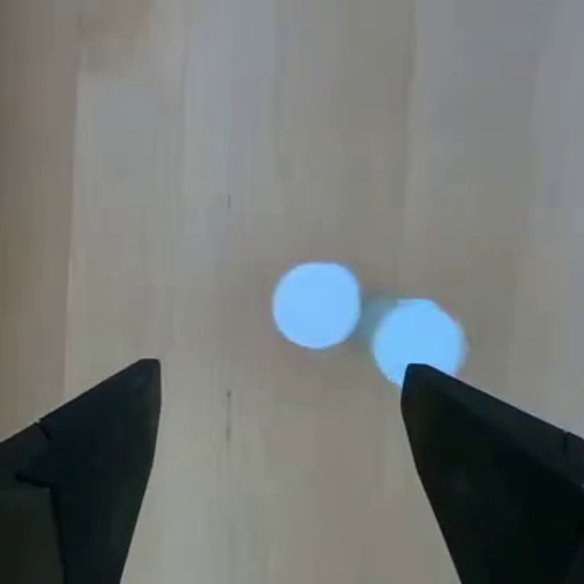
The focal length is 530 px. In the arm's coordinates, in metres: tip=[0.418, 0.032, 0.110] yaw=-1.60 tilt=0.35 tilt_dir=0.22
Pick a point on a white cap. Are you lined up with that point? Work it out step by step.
White cap: pixel (317, 299)
Where the gripper would land: (286, 340)
Offset right in the picture ≈ 0.009 m
Offset up in the picture ≈ 0.018 m
Picture right, in the arm's axes = (cos(yaw), sin(yaw)) = (cos(-1.60), sin(-1.60)) = (-0.029, -1.000)
Picture up, in the arm's axes = (-sin(yaw), cos(yaw)) = (1.000, -0.029)
Move = offset right × picture right + offset up × picture up = 0.009 × (-0.029, -1.000) + 0.018 × (1.000, -0.029) = (0.018, -0.010) m
Goal = tip + move = (0.418, 0.032) + (0.018, -0.010) = (0.436, 0.022) m
Length of the move = √(0.018² + (-0.010)²) = 0.021 m
Lined up (within 0.02 m)? 0.021 ≥ 0.02, so no
